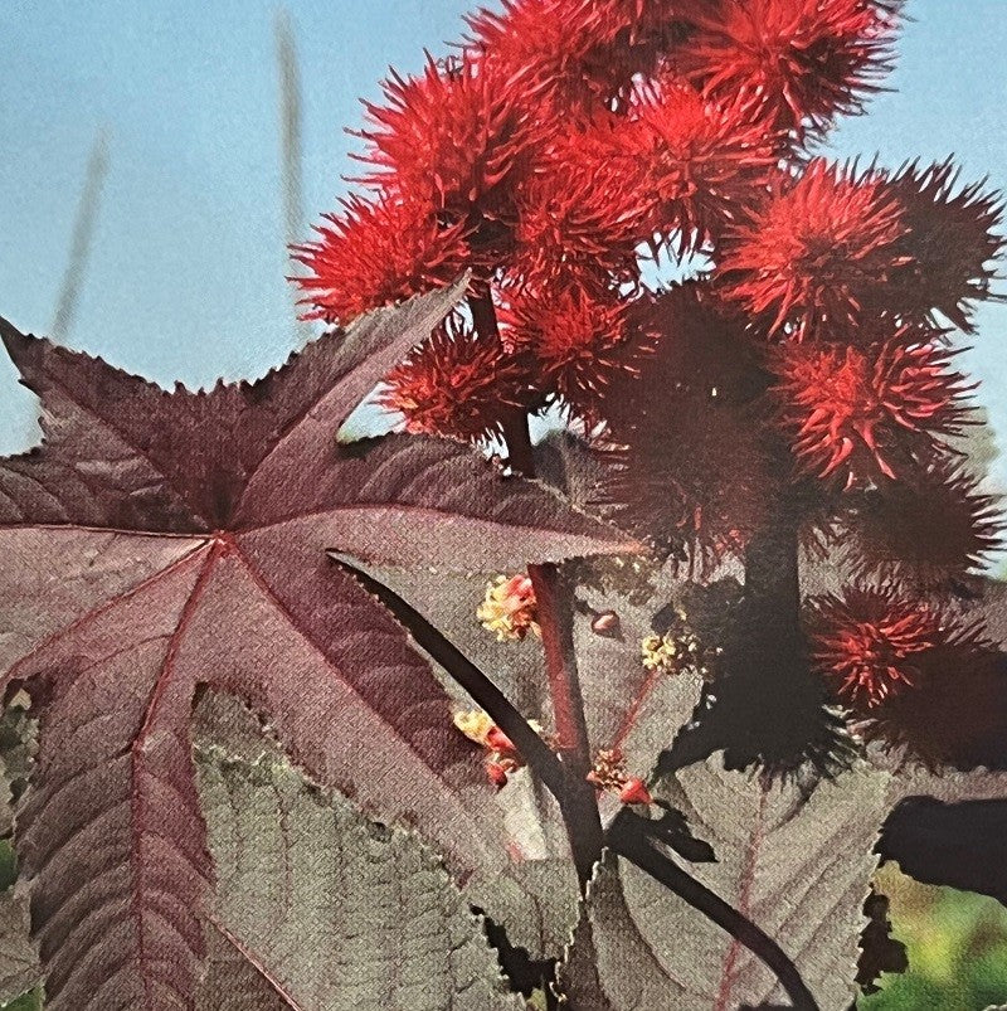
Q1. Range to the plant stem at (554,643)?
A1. 379mm.

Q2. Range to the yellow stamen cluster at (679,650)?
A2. 385mm.

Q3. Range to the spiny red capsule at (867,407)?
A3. 356mm.

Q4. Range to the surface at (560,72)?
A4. 369mm.

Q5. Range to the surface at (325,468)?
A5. 357mm.

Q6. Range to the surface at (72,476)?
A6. 361mm.

